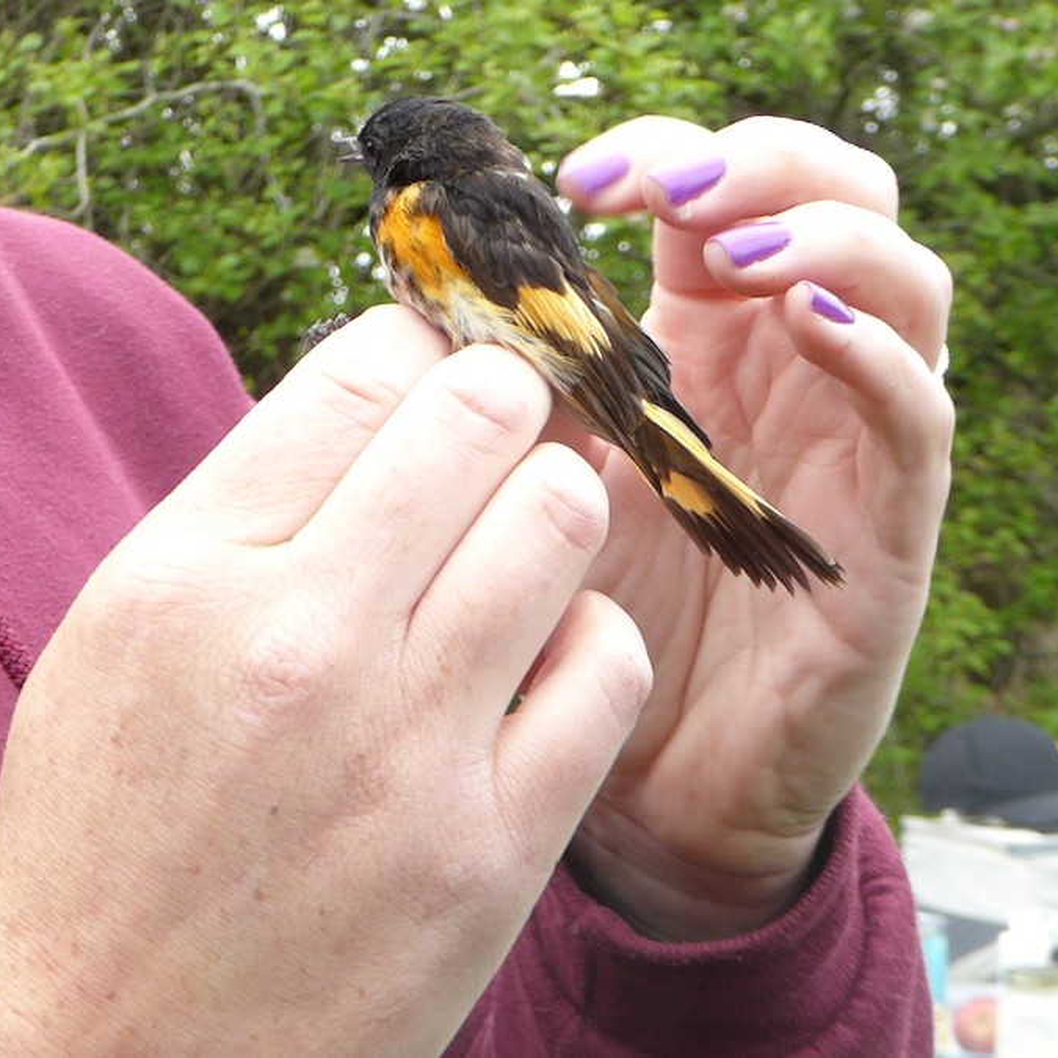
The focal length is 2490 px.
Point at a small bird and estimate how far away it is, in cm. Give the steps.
Position in the image: (555, 317)
Edge pixels: (372, 118), (797, 583)
Size in pixels = sqrt((797 - 372)^2 + (583 - 118)^2) = 630 px
Actual size: about 13.5 cm
Depth = focal length * actual size / size in pixels = 2490 * 13.5 / 630 = 53.4 cm
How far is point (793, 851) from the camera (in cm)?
54.9
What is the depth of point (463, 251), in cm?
54.1
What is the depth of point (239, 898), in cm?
42.1
